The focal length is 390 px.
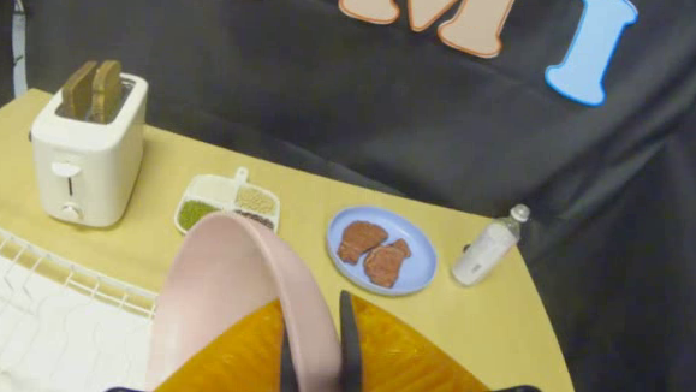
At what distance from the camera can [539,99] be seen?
30.09 inches

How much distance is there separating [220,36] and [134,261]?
0.519 meters

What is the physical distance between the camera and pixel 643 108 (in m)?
0.730

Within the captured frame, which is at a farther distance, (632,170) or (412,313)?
(632,170)

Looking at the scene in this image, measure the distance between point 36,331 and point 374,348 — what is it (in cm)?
44.4

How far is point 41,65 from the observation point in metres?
0.682

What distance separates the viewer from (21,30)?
58.5 centimetres

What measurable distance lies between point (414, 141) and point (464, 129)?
0.117 metres

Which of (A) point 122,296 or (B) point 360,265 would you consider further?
(B) point 360,265

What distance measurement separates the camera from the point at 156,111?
805 millimetres

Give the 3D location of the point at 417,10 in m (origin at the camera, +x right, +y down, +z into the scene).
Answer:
(0.139, -0.401, 0.664)

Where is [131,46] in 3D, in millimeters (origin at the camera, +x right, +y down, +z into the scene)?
(-460, -352, 686)

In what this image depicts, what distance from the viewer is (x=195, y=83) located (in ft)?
2.506

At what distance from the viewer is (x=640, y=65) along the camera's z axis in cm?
66.9

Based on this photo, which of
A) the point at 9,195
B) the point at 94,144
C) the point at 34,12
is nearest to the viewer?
the point at 94,144

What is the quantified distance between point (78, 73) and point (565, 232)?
115.5 cm

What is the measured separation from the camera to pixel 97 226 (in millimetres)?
481

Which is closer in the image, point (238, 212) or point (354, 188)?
point (238, 212)

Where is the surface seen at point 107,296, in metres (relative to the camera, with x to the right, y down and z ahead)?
(-0.296, 0.156, 0.415)

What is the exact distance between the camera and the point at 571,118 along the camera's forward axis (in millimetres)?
777

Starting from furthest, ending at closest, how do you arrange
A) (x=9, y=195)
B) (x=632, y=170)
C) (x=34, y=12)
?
(x=632, y=170), (x=34, y=12), (x=9, y=195)

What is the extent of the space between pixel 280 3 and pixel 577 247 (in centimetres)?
107.1

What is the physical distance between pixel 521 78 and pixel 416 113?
246 millimetres
